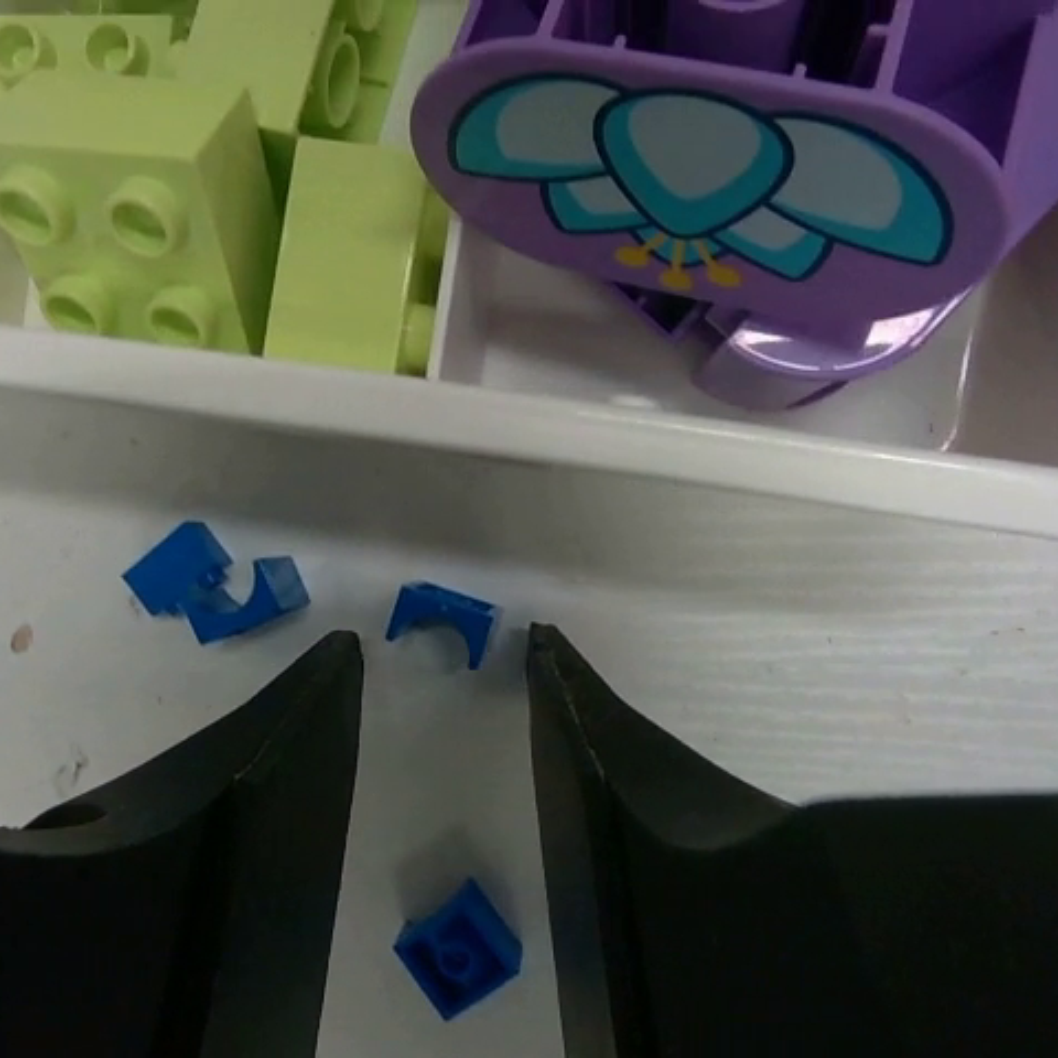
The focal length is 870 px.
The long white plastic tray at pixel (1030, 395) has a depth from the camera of 12 cm.
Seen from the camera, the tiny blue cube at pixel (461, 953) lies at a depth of 15 cm.
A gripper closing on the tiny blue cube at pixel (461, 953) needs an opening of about 2 cm.
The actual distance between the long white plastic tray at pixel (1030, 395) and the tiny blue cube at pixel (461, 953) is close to 12 cm.
